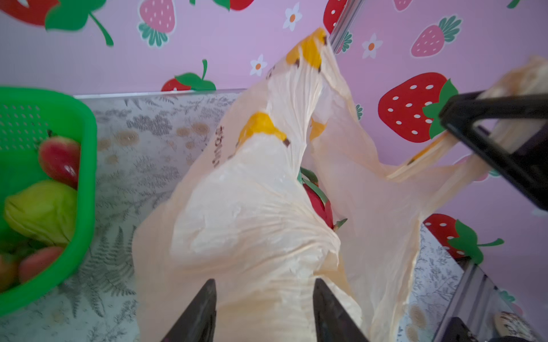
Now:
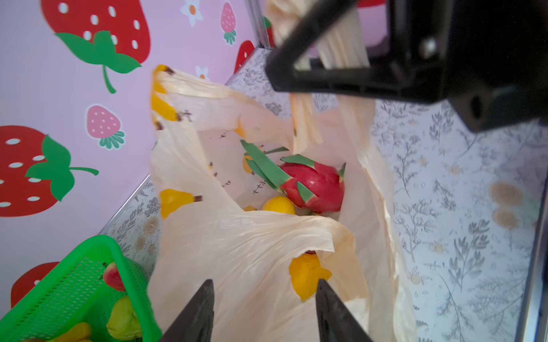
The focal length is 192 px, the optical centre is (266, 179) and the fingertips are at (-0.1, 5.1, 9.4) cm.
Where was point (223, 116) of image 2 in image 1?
[327, 107]
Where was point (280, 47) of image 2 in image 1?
[479, 101]
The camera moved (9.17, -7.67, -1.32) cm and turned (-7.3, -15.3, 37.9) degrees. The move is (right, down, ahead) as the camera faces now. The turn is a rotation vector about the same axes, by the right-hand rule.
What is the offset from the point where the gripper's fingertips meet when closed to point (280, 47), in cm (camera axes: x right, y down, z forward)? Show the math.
In image 1: (479, 101)
Lens distortion: small
With the camera's turn undone = (479, 101) rotated by (7.3, 15.3, -37.9) degrees = (507, -179)
Shift in x = 507 - 280 = 227 px
Pixels from centre = 507 - 266 = 241 px
Depth = (focal length · move right - pixels from centre · move ahead) / shift = (192 · 9.17 - 241 · (-1.32)) / 227 = (1760.64 - (-318.12)) / 227 = 2078.76 / 227 = 9.2 cm
Right of the camera ≈ 0.7 cm
Down from the camera ≈ -5.9 cm
Offset = (right, down, depth) - fingertips = (0.7, -5.9, 9.2) - (-0.1, 5.1, 9.4) = (0.8, -11.0, -0.2) cm
Would closing now pinch that exact spot? no
